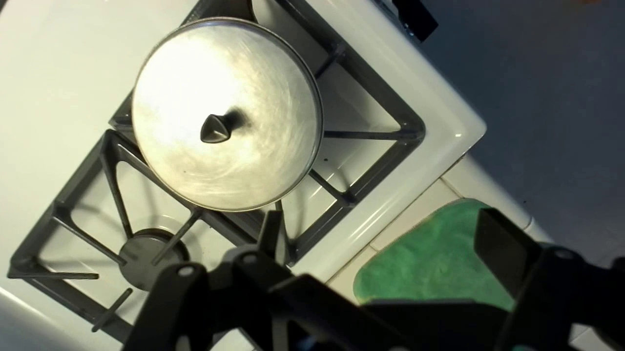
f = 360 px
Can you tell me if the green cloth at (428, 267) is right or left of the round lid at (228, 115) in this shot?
Right.
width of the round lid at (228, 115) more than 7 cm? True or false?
True.
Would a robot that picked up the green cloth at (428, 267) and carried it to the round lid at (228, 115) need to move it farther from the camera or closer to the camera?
Closer.
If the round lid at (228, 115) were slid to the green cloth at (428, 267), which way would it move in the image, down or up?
Down.
